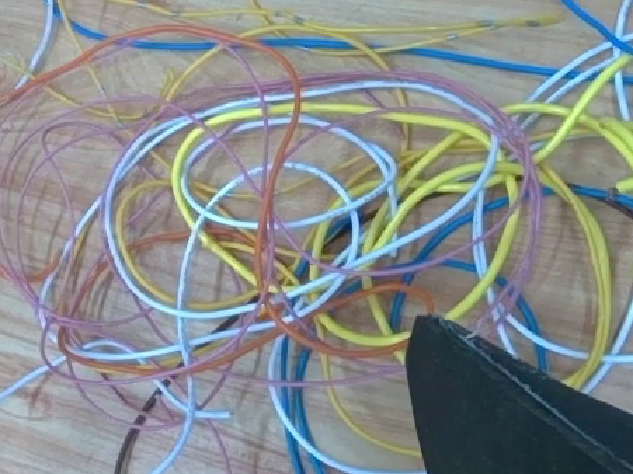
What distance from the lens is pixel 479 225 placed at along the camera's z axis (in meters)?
0.27

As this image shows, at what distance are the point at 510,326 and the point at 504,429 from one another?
15.9 centimetres

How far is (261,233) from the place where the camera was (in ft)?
0.86

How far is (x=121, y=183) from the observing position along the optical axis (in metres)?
0.30

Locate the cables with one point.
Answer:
(326,241)

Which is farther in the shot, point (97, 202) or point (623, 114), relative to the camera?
point (97, 202)

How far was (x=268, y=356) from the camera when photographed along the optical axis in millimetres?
279

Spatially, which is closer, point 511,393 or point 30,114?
point 511,393

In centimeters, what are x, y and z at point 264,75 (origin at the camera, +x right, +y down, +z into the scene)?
(-1.8, -5.2, 29.4)

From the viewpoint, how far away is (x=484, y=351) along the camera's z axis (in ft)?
0.41

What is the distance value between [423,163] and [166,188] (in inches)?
3.26

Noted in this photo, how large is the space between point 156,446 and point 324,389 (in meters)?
0.06

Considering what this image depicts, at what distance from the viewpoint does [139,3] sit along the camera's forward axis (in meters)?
0.29

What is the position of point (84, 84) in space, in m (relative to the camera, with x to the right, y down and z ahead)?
(-0.081, -0.053, 0.306)

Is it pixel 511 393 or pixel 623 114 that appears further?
pixel 623 114

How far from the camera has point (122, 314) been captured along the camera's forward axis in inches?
11.33

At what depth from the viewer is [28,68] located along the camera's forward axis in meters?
0.31

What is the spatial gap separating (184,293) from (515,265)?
0.313 feet
